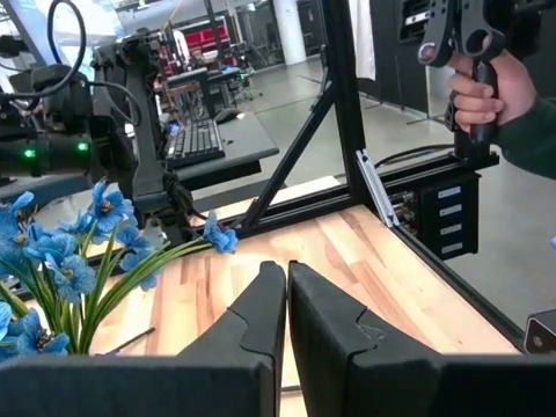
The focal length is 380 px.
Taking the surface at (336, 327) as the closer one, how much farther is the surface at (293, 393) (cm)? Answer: 32.3 cm, approximately.
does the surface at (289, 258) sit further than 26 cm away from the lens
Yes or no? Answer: Yes
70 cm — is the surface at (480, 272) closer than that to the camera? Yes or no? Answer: No
